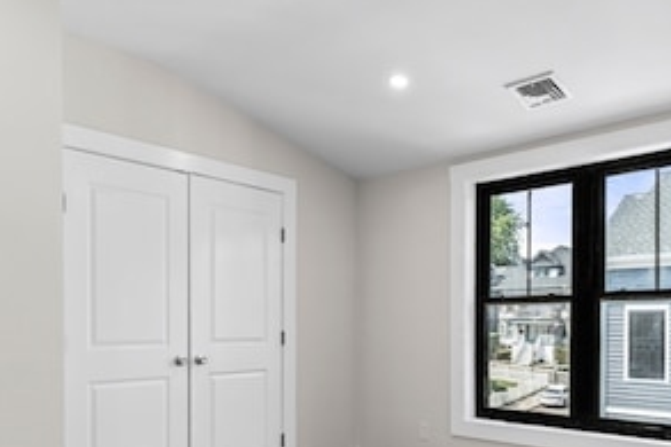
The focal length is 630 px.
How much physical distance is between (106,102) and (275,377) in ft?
6.53

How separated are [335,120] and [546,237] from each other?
1555 mm

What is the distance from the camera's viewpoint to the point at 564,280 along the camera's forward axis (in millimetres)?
3911

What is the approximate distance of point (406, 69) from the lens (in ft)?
11.5

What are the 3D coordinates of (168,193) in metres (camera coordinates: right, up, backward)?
(-0.96, 0.15, -3.78)

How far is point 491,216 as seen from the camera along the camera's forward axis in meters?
4.40

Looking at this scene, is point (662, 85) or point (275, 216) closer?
point (662, 85)

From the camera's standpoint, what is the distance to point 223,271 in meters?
4.03

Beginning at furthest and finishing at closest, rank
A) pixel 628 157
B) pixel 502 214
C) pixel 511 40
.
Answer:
pixel 502 214 → pixel 628 157 → pixel 511 40

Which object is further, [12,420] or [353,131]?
[353,131]

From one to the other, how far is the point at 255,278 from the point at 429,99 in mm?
1585

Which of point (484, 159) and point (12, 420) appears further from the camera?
point (484, 159)

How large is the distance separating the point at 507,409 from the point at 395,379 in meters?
0.88

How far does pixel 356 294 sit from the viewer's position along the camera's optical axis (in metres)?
4.94

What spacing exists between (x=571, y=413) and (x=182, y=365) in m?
2.41

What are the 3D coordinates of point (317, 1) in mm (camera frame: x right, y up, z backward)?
(-74, 976, -3070)

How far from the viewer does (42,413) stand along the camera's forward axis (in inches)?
101

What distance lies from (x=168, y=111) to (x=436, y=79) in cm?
155

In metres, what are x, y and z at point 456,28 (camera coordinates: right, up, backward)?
(0.57, 0.88, -3.11)

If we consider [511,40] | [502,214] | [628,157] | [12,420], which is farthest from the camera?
[502,214]

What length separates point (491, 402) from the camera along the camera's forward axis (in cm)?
418

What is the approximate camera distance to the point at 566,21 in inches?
115

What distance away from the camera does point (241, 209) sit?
4184 mm
